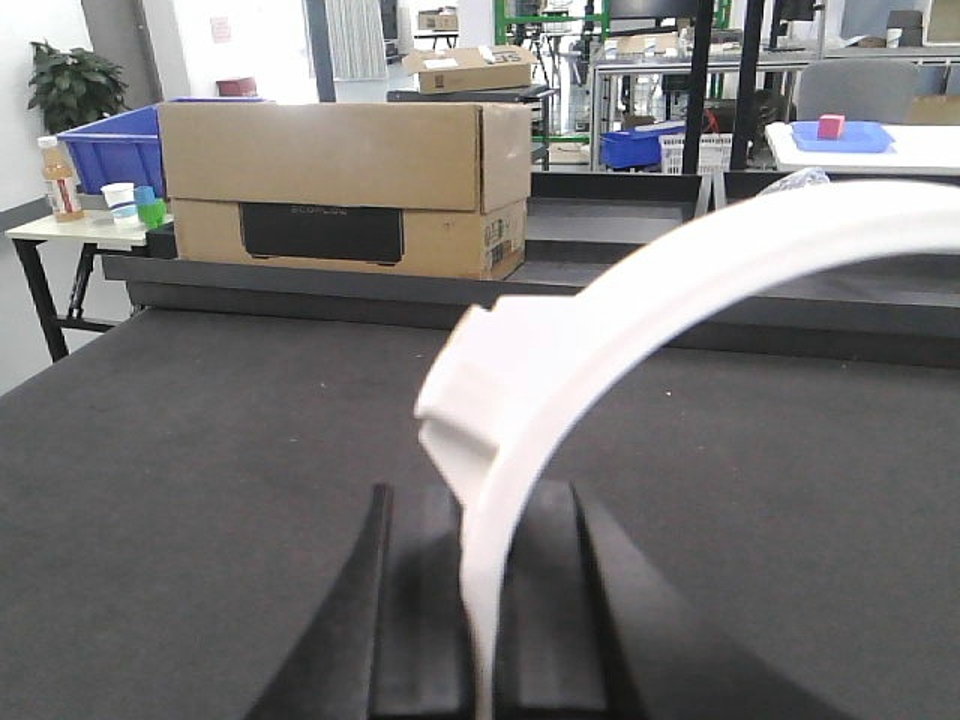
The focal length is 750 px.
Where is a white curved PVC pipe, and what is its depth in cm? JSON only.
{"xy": [521, 368], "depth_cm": 9.3}
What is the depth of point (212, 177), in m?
1.021
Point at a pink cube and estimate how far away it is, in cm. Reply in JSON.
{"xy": [831, 123], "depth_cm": 196.5}
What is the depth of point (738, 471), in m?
0.688
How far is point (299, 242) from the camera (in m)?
1.022
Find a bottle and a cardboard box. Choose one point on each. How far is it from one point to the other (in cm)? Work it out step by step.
Bottle: pixel (57, 173), depth ≈ 165.3 cm
Cardboard box: pixel (414, 188), depth ≈ 94.5 cm
Offset in the image plane ≈ 85.9 cm
Depth offset = 165.3 - 94.5 = 70.8 cm
Distance = √(offset in the image plane² + depth offset²) = √(85.9² + 70.8²) = 111.3 cm
